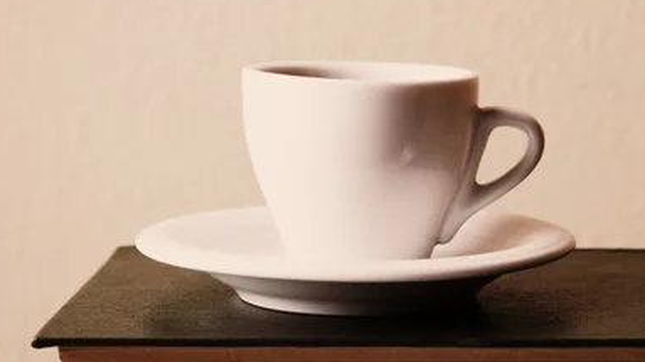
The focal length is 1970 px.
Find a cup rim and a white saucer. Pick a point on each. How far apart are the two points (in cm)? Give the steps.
Cup rim: pixel (364, 73), depth ≈ 64.9 cm
White saucer: pixel (349, 282), depth ≈ 56.6 cm
Difference in the image plane ≈ 6.4 cm
Depth difference = 64.9 - 56.6 = 8.3 cm
Straight-line distance = √(difference in the image plane² + depth difference²) = √(6.4² + 8.3²) = 10.5 cm
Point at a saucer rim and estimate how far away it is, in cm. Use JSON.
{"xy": [351, 270], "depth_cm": 56.4}
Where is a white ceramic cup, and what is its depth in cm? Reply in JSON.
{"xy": [374, 154], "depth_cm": 59.3}
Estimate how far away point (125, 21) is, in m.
0.771
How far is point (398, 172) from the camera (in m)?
0.600
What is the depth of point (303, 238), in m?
0.609
